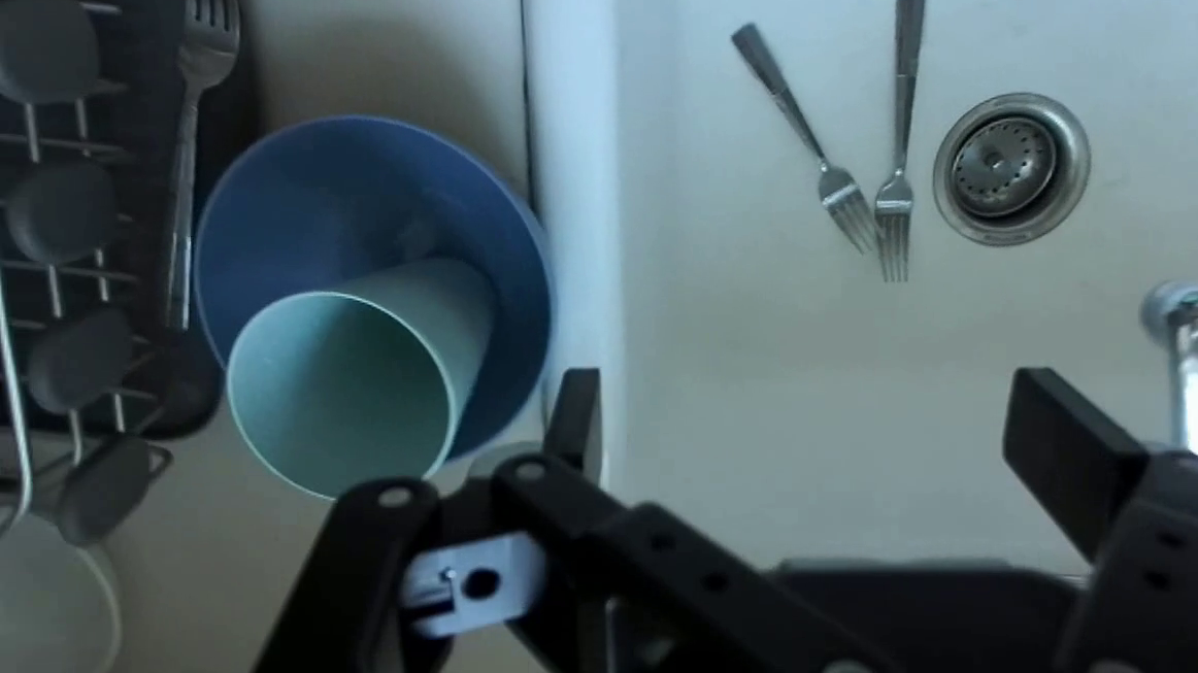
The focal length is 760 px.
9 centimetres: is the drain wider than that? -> yes
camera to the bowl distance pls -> The bowl sits about 38.9 centimetres away.
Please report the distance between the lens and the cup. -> I'd say 31.2 centimetres.
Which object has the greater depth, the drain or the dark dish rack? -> The drain is more distant.
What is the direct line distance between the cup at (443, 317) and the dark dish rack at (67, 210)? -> About 14.5 centimetres, straight-line.
